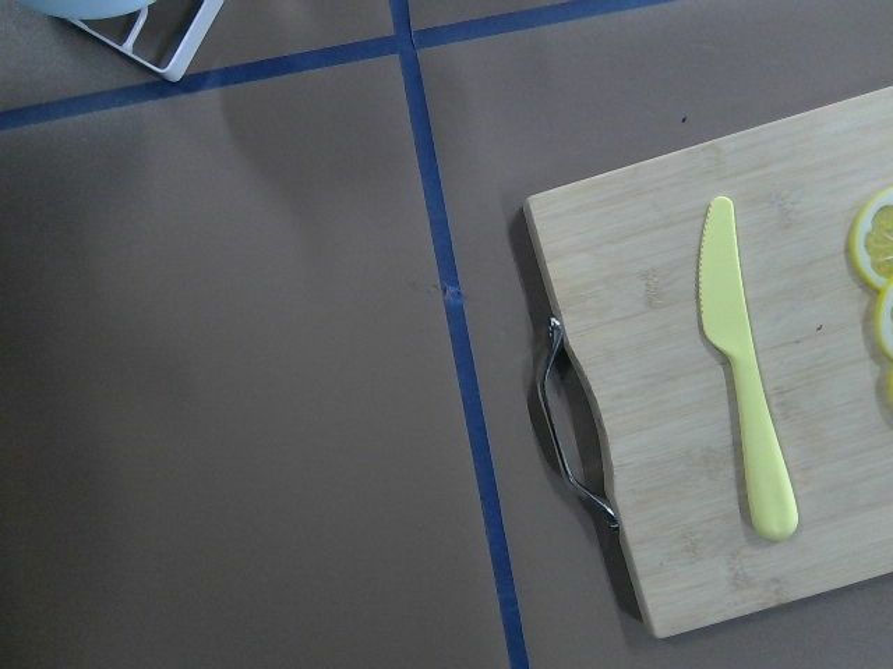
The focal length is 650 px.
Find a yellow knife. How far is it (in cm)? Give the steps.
Position in the image: (723, 319)
Opposite edges: (707, 215), (775, 539)
Size in the image = sqrt((775 - 707)**2 + (539 - 215)**2) = 331 px
Real size ~ 16.9 cm
Distance from the camera = focal length * real size / size in the image = 650 * 16.9 / 331 = 33.2 cm
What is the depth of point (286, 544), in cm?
34.7
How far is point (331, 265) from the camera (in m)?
0.35
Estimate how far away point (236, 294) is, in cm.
34.6
